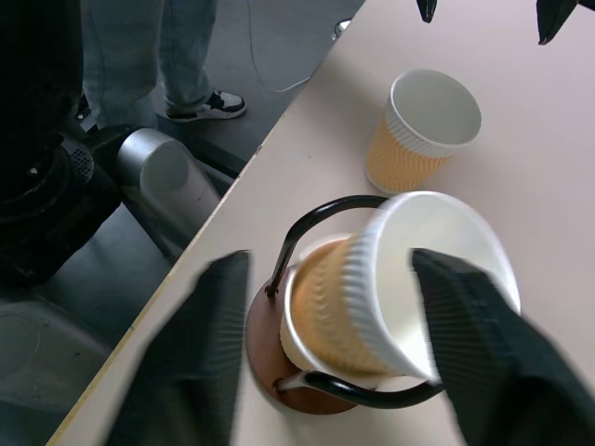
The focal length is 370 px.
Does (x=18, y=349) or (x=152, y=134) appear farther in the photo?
(x=152, y=134)

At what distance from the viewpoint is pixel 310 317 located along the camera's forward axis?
0.17 meters

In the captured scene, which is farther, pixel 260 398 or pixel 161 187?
pixel 161 187

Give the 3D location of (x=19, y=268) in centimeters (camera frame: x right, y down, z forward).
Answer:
(-27.4, 4.5, 36.6)

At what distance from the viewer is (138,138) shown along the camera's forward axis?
0.43 metres

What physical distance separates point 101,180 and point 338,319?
1.133 ft

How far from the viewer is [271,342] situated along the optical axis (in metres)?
0.25

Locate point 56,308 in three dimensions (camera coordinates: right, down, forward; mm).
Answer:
(-252, 92, 388)

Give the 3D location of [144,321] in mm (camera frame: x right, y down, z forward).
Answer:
(-101, 67, 251)

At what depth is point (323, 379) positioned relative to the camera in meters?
0.15

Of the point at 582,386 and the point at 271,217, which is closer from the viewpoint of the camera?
the point at 582,386

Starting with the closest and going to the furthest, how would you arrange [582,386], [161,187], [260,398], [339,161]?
1. [582,386]
2. [260,398]
3. [339,161]
4. [161,187]

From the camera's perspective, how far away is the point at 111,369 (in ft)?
0.78

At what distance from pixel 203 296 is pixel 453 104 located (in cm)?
27.4

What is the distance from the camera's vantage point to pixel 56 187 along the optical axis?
0.35 meters

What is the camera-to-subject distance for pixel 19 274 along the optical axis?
1.211 ft

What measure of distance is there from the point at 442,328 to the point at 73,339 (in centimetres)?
41.9

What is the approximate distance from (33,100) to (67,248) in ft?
0.58

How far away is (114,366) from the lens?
0.24 metres

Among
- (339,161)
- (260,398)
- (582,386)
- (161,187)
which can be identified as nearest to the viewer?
(582,386)

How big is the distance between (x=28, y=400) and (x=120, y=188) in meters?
0.24

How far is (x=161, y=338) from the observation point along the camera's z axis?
6.7 cm

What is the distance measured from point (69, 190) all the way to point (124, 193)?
0.245ft
